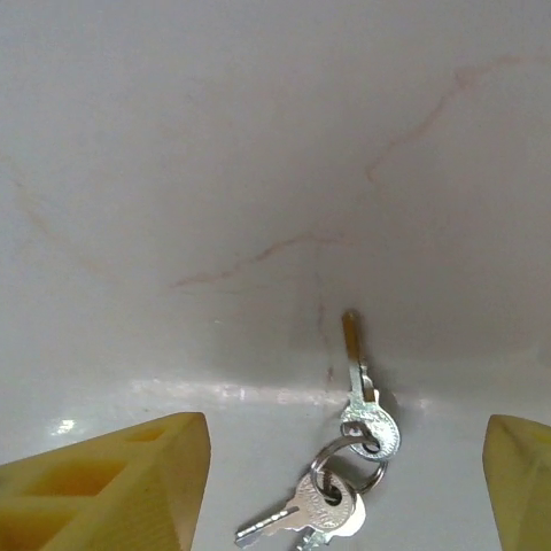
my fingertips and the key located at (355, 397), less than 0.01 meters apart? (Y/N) N
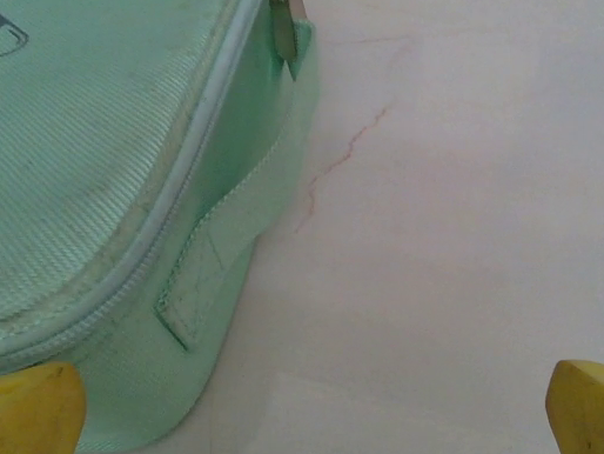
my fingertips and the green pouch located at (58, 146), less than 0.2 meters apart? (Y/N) Y
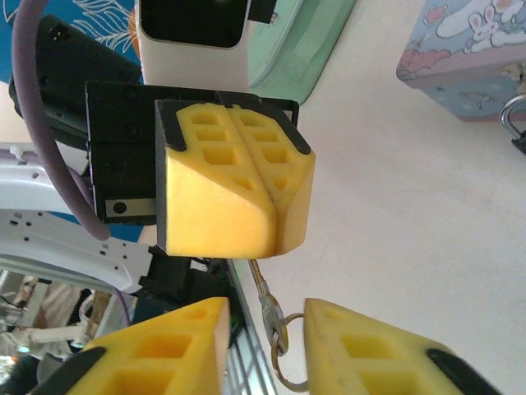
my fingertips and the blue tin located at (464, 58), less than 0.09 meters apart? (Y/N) N
